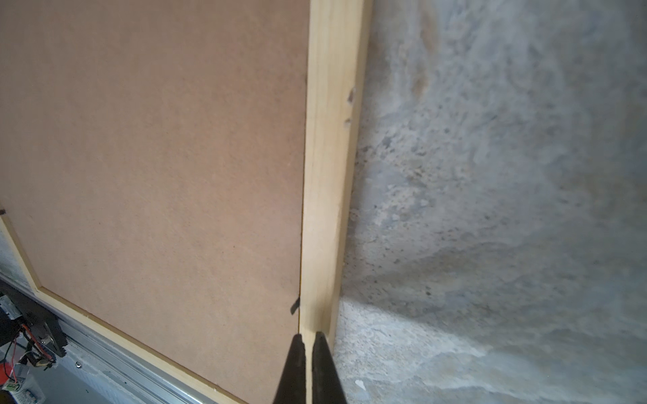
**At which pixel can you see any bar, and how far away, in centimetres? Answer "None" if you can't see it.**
<325, 175>, 8.2 cm

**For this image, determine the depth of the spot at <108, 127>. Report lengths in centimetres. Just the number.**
12.4

